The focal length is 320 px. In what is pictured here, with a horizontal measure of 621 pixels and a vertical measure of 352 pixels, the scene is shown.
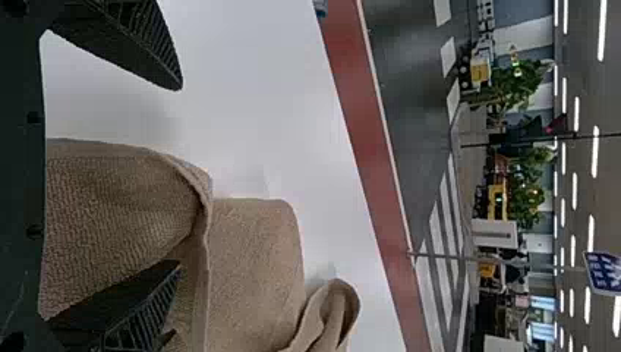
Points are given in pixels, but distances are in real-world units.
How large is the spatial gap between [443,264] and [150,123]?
17.551 ft

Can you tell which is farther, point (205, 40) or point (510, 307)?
point (510, 307)

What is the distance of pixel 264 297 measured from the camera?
0.283 meters

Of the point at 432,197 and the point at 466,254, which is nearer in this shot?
the point at 432,197

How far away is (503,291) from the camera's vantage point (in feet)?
25.140

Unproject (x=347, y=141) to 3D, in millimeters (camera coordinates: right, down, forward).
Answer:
(63, -56, 542)

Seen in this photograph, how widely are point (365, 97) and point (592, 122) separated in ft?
23.578

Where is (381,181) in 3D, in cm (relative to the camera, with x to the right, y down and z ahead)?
(65.0, 5.9, 291.7)

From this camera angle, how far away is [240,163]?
1.084ft

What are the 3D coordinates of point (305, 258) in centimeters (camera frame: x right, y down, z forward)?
(-0.7, 11.1, 41.9)

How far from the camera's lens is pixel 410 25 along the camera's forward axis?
411.1cm

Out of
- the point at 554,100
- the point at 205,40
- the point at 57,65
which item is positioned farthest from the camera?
the point at 554,100

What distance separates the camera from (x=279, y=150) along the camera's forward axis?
0.384m

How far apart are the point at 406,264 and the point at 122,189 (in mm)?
3554

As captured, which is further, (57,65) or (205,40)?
(205,40)

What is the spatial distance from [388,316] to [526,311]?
950.4 cm

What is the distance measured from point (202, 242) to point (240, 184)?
111mm

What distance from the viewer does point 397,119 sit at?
134.11 inches

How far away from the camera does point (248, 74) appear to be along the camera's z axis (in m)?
0.347

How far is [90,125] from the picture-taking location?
214mm

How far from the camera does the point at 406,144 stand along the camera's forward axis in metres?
3.630

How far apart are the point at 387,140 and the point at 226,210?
2.970m

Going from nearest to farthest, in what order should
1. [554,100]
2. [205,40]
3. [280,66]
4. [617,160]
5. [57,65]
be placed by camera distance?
[57,65]
[205,40]
[280,66]
[617,160]
[554,100]
